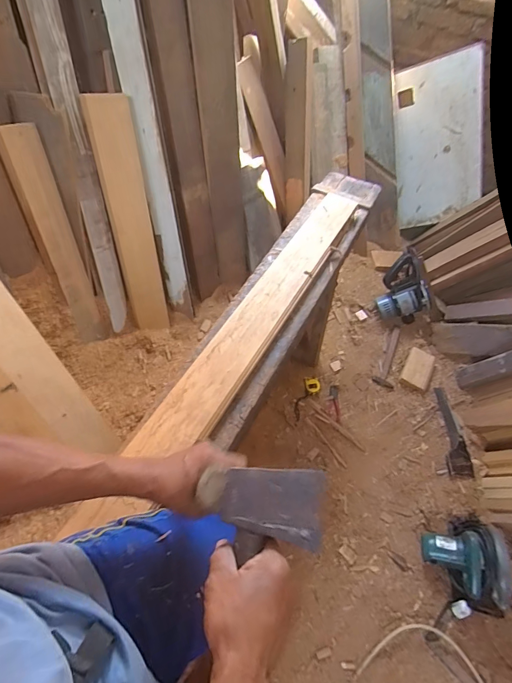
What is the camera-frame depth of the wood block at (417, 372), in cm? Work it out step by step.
Opposite edges: (426, 351), (411, 389)
Real span across the line of sight ≈ 16.3 cm
Span in the image = sqrt((426 - 411)^2 + (389 - 351)^2) = 41 px
Focal length ≈ 360 px
Distance from the camera = focal length * real span / span in the image = 360 * 16.3 / 41 = 143.1 cm
